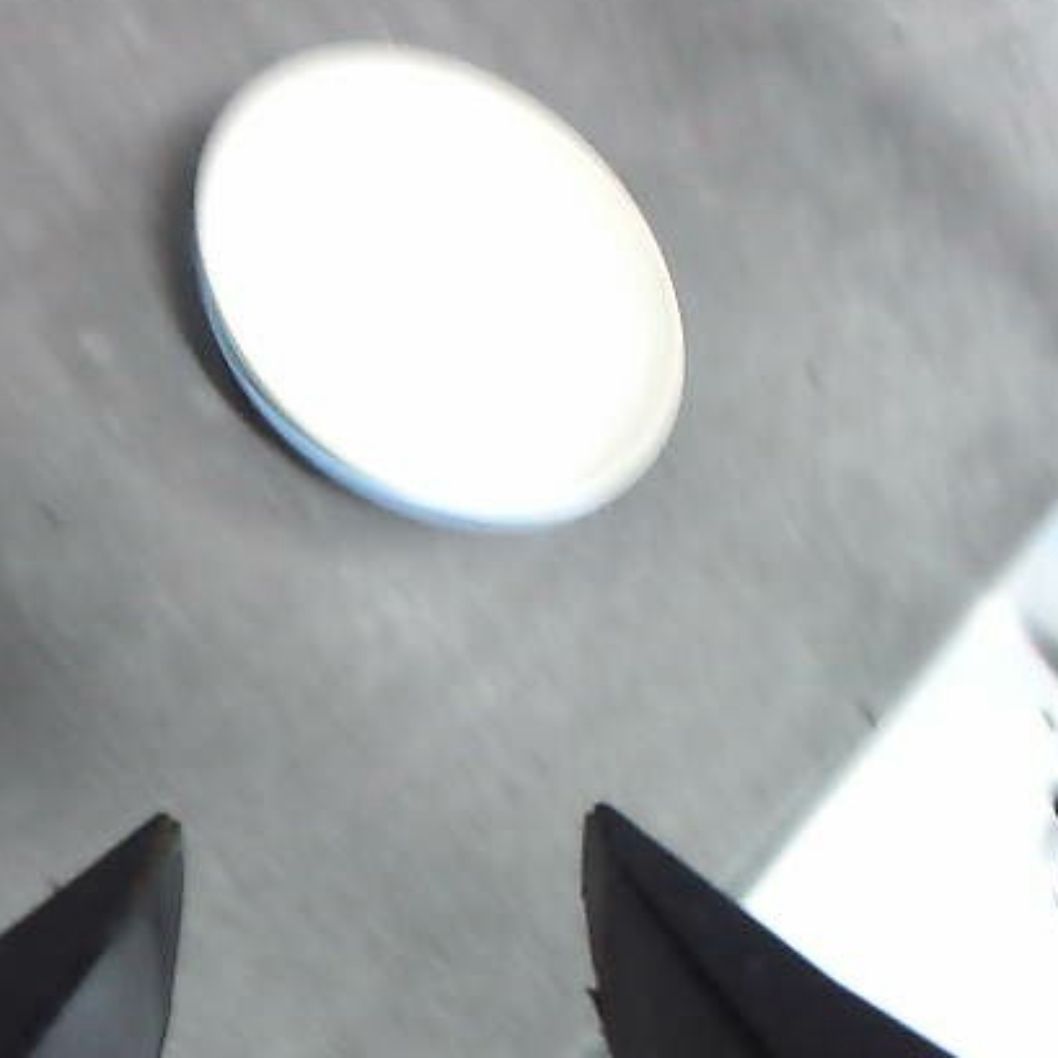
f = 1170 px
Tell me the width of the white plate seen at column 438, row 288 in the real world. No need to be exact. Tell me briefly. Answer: The white plate seen at column 438, row 288 is approximately 212 mm in width.
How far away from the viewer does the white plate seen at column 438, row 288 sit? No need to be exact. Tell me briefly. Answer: From the lens, the white plate seen at column 438, row 288 is about 477 mm away.
